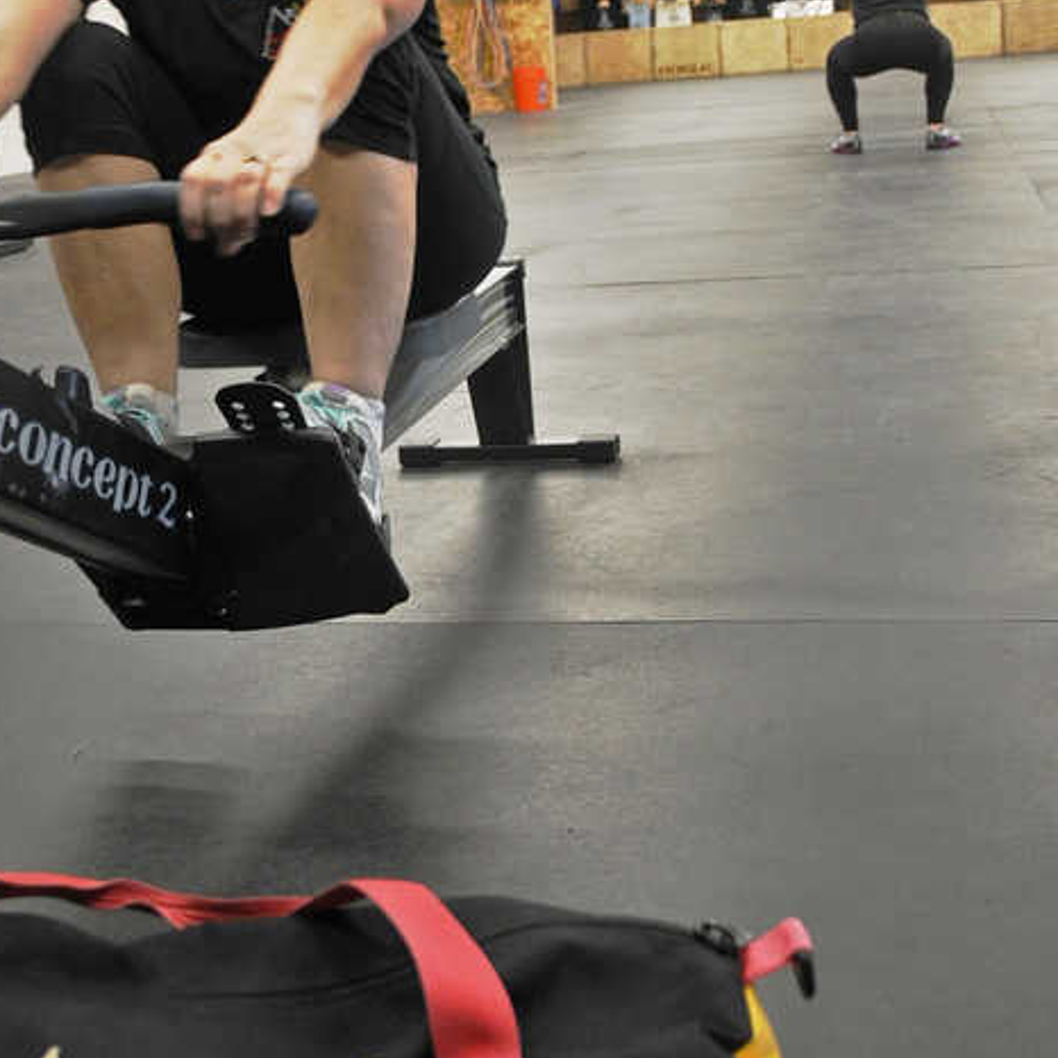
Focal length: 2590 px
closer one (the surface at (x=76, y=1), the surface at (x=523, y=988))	the surface at (x=523, y=988)
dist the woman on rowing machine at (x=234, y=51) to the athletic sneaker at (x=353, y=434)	0.5 meters
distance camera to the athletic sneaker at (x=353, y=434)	2.9 meters
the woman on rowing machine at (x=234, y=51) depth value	3.1 meters
